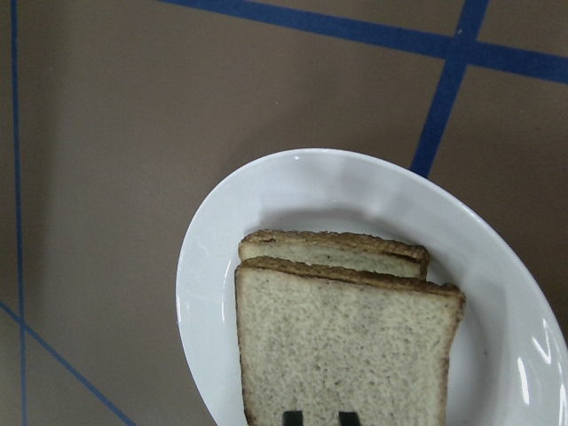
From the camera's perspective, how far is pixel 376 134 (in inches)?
8.54

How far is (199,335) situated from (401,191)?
17.8cm

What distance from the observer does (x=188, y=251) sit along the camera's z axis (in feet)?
0.870

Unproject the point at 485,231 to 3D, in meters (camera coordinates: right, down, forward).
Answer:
(0.079, 0.008, 0.163)

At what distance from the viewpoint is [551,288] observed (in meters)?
0.186

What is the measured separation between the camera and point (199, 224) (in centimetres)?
25.5

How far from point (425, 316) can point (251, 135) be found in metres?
0.149

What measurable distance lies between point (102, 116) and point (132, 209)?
0.080 m

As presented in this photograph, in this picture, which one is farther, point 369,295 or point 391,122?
point 391,122

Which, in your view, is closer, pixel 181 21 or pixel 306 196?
pixel 306 196

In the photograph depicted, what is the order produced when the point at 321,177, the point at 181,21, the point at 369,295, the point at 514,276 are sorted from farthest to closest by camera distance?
the point at 181,21 → the point at 321,177 → the point at 369,295 → the point at 514,276

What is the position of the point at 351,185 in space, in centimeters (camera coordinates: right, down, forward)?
(3.2, -1.2, 19.8)

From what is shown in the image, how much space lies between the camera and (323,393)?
0.209 m

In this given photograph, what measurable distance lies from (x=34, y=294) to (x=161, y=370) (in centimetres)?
21.0

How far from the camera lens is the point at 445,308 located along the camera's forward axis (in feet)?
0.577

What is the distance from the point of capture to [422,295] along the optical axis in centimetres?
17.7

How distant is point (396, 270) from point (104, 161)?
0.267m

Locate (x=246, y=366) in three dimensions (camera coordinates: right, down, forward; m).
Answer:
(-0.021, 0.084, 0.224)

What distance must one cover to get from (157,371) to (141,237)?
12.5 centimetres

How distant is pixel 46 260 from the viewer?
0.436m

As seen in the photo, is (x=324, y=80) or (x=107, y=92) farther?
(x=107, y=92)

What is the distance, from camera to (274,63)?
0.792 ft

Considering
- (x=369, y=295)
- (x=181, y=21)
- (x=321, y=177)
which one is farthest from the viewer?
(x=181, y=21)
